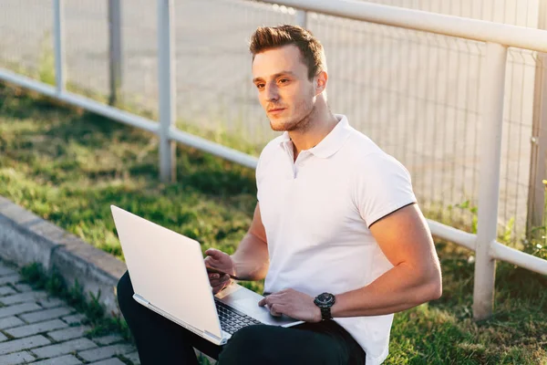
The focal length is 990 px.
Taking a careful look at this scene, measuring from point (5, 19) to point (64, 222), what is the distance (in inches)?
170

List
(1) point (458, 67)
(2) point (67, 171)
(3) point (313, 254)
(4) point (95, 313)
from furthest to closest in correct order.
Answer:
(2) point (67, 171)
(1) point (458, 67)
(4) point (95, 313)
(3) point (313, 254)

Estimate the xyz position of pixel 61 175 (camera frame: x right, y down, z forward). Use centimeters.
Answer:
(-139, -4, 650)

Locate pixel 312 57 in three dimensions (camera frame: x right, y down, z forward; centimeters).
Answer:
(13, -41, 325)

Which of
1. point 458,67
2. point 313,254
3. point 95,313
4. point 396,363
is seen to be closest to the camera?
point 313,254

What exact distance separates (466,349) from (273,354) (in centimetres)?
126

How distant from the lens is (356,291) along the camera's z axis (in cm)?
306

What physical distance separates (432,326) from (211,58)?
21.4ft

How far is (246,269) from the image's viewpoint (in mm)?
3559

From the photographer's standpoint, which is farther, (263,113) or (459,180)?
(263,113)

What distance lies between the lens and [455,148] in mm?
6832

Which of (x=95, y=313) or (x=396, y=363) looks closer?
(x=396, y=363)

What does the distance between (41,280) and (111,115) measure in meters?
2.37

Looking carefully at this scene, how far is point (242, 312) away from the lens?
324cm

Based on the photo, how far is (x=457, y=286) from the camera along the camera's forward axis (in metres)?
4.64

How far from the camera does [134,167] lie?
22.4ft

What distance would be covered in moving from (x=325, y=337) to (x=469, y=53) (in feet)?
7.51

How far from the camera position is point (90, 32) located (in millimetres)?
8641

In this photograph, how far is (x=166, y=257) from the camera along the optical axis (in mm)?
3109

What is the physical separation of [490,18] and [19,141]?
11.7 feet

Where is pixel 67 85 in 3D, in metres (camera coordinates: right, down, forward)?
(-1.75, -0.83, 8.40)

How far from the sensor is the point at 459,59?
17.5ft
